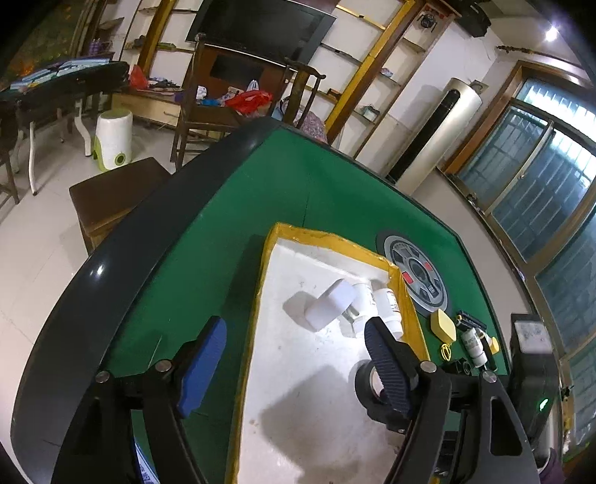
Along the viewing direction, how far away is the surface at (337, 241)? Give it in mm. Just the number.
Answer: 272
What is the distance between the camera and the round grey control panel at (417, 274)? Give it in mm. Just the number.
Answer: 410
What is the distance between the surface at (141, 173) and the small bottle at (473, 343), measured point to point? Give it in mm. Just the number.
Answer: 1024
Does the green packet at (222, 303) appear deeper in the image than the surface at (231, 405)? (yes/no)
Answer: not in the image
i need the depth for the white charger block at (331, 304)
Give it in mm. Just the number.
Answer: 199
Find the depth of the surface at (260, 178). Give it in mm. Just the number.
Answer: 375
